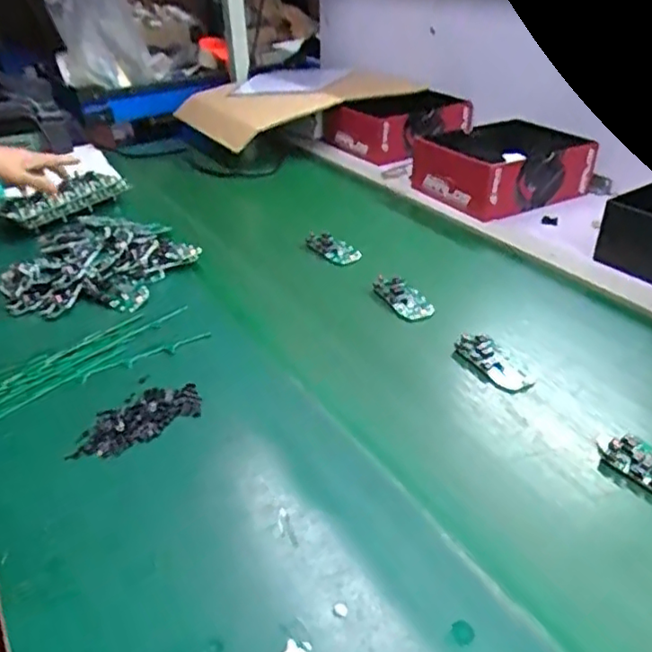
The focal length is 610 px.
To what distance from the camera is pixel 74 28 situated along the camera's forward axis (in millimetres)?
1392

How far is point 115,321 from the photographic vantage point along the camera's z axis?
730mm

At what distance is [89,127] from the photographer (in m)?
1.35

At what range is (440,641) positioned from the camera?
0.39 meters

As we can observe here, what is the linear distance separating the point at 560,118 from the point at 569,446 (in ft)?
3.45

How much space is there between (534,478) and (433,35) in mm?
1062

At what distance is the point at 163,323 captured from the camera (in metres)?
0.72

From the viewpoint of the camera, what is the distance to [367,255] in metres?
0.87

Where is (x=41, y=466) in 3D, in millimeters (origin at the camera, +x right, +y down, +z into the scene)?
(-253, 125, 540)

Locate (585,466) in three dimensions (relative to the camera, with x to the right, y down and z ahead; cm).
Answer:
(22.3, 12.1, 52.1)

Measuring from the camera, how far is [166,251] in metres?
0.84

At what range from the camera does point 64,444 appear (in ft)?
1.83

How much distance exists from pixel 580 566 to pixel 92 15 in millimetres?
1446

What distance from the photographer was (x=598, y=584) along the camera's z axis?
42.7cm

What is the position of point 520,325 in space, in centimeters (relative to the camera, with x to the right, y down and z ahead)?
(24.6, -0.1, 76.7)

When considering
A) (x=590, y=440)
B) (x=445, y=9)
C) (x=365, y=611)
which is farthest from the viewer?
(x=445, y=9)

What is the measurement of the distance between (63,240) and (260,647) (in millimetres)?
646

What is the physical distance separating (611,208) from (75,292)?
69.7cm

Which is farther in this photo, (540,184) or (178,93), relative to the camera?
(178,93)

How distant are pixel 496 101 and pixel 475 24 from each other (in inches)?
7.09

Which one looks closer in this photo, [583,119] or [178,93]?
[583,119]

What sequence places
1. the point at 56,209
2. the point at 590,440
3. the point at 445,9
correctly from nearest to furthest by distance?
1. the point at 590,440
2. the point at 56,209
3. the point at 445,9

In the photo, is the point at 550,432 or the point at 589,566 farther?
the point at 550,432
